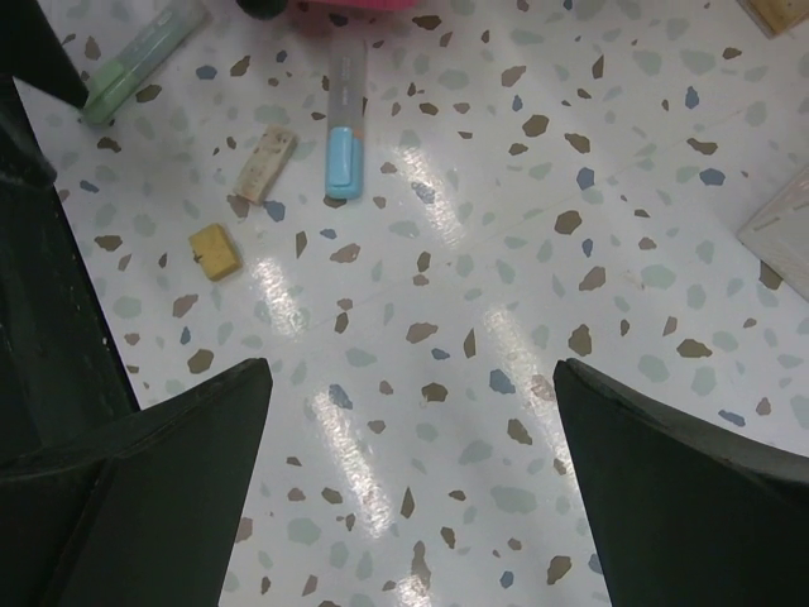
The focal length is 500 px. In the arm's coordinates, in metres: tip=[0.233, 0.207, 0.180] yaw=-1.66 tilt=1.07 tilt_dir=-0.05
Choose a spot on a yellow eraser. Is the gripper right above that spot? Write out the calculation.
Yellow eraser: pixel (215, 252)
Where the gripper would land: (432, 391)
Offset right in the picture ≈ -0.142 m
Offset up in the picture ≈ 0.090 m
Picture right, in the arm's axes = (cos(yaw), sin(yaw)) = (cos(-1.66), sin(-1.66)) = (-0.089, -0.996)
Picture up, in the arm's axes = (-sin(yaw), cos(yaw)) = (0.996, -0.089)
Move = offset right × picture right + offset up × picture up = -0.142 × (-0.089, -0.996) + 0.090 × (0.996, -0.089) = (0.102, 0.133) m
Goal = tip + move = (0.233, 0.207) + (0.102, 0.133) = (0.335, 0.340) m
Length of the move = √(0.102² + 0.133²) = 0.168 m
Lined up (within 0.02 m)? 0.168 ≥ 0.02, so no
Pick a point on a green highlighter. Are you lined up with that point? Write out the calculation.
Green highlighter: pixel (121, 75)
Where the gripper would land: (432, 391)
Offset right in the picture ≈ -0.220 m
Offset up in the picture ≈ 0.221 m
Picture right, in the arm's axes = (cos(yaw), sin(yaw)) = (cos(-1.66), sin(-1.66)) = (-0.089, -0.996)
Picture up, in the arm's axes = (-sin(yaw), cos(yaw)) = (0.996, -0.089)
Move = offset right × picture right + offset up × picture up = -0.220 × (-0.089, -0.996) + 0.221 × (0.996, -0.089) = (0.240, 0.199) m
Goal = tip + move = (0.233, 0.207) + (0.240, 0.199) = (0.473, 0.406) m
Length of the move = √(0.240² + 0.199²) = 0.312 m
Lined up (within 0.02 m)? 0.312 ≥ 0.02, so no
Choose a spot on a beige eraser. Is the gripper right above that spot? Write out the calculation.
Beige eraser: pixel (271, 154)
Where the gripper would land: (432, 391)
Offset right in the picture ≈ -0.107 m
Offset up in the picture ≈ 0.157 m
Picture right, in the arm's axes = (cos(yaw), sin(yaw)) = (cos(-1.66), sin(-1.66)) = (-0.089, -0.996)
Picture up, in the arm's axes = (-sin(yaw), cos(yaw)) = (0.996, -0.089)
Move = offset right × picture right + offset up × picture up = -0.107 × (-0.089, -0.996) + 0.157 × (0.996, -0.089) = (0.166, 0.093) m
Goal = tip + move = (0.233, 0.207) + (0.166, 0.093) = (0.399, 0.300) m
Length of the move = √(0.166² + 0.093²) = 0.190 m
Lined up (within 0.02 m)? 0.190 ≥ 0.02, so no
